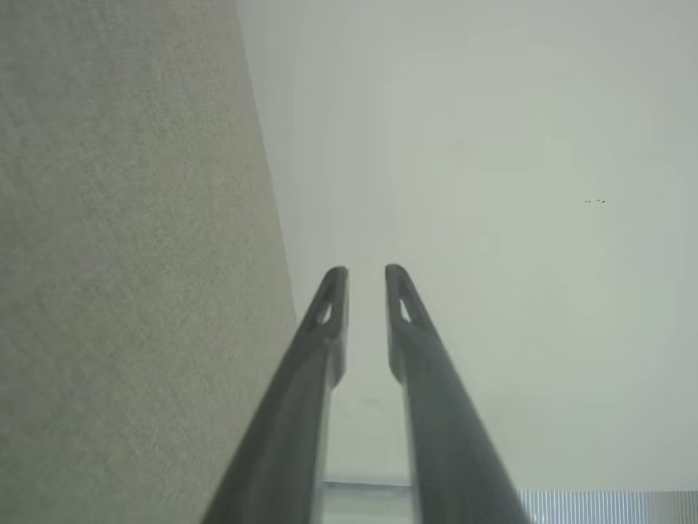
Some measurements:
**Question:** Is pixel (497,352) further away from the camera than pixel (556,267)?
**Answer:** yes

**Question:** Where along the depth axis is pixel (584,333), counting from the camera? Roughly is fine. Reply in plain English.
**Answer:** About 68 cm.

**Question:** how far is pixel (300,223) from pixel (686,223) in real life
Roughly is fine. Reply in plain English.
**Answer:** I get 67 cm.

**Question:** depth from camera for pixel (610,235)
Roughly is fine. Reply in plain English.
**Answer:** 57 cm or so.

